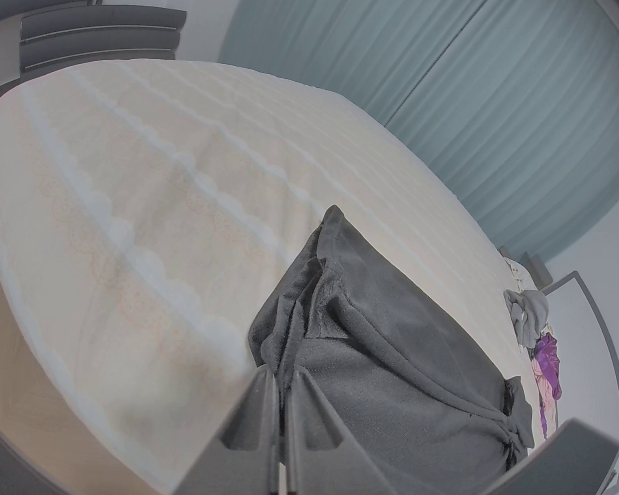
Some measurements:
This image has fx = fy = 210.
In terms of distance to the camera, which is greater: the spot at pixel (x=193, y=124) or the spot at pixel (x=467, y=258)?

The spot at pixel (x=467, y=258) is the more distant one.

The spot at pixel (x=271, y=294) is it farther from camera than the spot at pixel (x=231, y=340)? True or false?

true

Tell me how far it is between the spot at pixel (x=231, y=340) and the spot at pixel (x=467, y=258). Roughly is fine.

Just about 22 inches.

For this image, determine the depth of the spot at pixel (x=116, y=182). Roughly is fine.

Around 4 inches.

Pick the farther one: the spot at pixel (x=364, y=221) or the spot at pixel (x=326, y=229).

The farther one is the spot at pixel (x=364, y=221).

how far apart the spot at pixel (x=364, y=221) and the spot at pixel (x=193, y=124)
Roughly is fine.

It comes to 9 inches.

